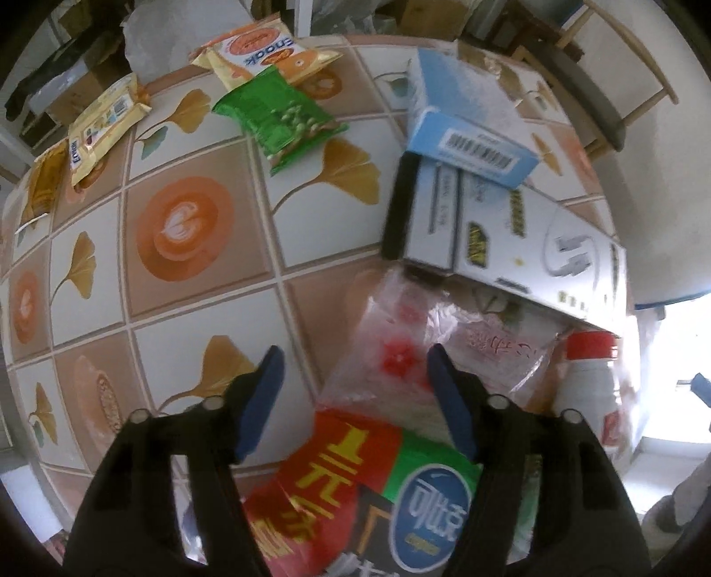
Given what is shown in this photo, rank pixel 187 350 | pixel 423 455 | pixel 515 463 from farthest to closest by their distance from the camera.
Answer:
pixel 187 350, pixel 423 455, pixel 515 463

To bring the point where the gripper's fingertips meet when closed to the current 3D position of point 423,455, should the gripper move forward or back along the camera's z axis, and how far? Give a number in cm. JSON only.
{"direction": "back", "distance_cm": 3.0}

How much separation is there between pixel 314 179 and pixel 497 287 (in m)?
0.12

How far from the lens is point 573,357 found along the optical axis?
5.23 inches

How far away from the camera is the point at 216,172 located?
0.465 ft

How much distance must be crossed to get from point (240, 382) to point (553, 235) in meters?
0.18

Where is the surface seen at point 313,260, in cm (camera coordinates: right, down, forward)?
(-2.3, -1.2, 14.1)

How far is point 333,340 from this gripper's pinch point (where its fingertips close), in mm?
14

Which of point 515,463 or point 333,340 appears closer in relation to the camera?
point 515,463

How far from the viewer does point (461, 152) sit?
0.12m

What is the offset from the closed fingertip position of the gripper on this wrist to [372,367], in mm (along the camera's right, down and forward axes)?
(8, 8, 4)

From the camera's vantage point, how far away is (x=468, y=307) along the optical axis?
0.491 feet

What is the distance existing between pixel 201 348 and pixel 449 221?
0.14 m

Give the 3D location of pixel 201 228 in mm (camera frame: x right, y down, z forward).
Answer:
(-88, -31, 135)

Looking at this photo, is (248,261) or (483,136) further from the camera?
(248,261)

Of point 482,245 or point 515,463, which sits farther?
point 482,245

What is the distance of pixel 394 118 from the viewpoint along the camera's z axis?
0.556ft

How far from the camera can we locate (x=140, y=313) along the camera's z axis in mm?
119

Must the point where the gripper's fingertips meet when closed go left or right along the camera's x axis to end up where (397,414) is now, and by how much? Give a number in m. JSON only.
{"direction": "right", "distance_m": 0.021}

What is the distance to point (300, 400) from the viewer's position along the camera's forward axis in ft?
0.41

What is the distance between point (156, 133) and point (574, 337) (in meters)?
0.33

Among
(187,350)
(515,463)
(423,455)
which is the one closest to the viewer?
(515,463)

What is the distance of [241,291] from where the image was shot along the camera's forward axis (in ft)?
0.43

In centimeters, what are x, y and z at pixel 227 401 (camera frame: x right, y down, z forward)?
(-4.2, 3.9, 7.6)

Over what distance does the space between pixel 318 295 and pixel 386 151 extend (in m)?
0.10

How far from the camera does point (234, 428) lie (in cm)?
6.9

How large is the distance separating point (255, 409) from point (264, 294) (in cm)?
6.6
